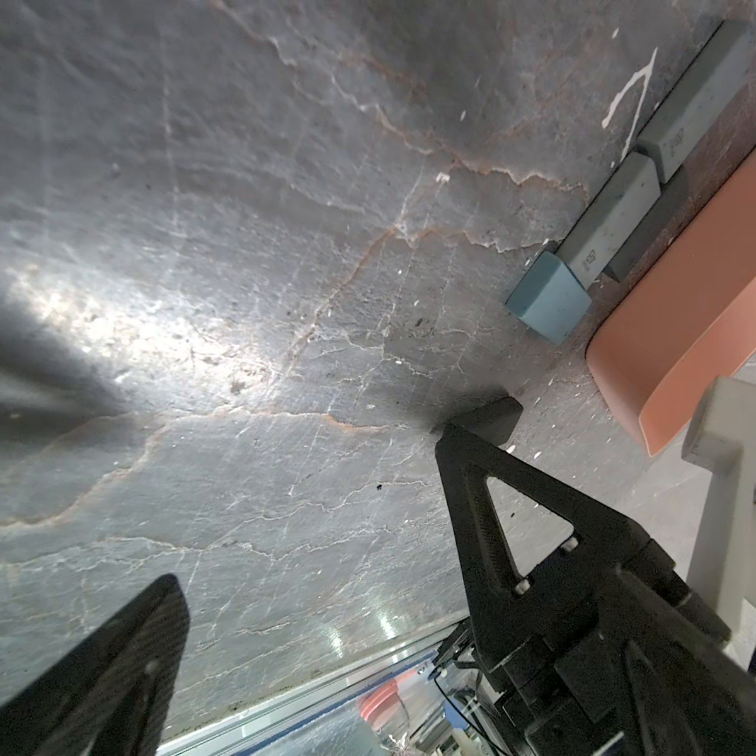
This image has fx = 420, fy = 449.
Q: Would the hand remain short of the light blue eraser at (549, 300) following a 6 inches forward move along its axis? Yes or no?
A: No.
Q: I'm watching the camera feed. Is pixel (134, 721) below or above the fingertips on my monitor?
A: Pixel (134, 721) appears below the fingertips in the image.
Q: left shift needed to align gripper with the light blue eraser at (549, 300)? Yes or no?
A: No.
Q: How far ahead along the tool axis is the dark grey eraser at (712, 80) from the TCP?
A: Still 10.7 centimetres.
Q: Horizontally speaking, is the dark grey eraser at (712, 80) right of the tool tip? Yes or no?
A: Yes.
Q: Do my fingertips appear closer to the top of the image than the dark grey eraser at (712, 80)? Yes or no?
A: No.
